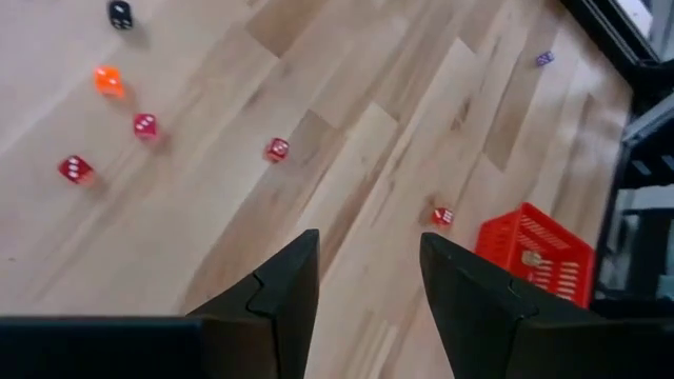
To bring the small red white-pipped die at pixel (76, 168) to the basket at pixel (528, 245), is the motion to the right or to the left in the image?

Right.

Does sliding the small red white-pipped die across to the basket at pixel (528, 245) bring it closer to the camera or take it farther from the camera?

Farther.

For moving the basket at pixel (528, 245) to the small red white-pipped die, state the direction in the image: up or down.

Up.

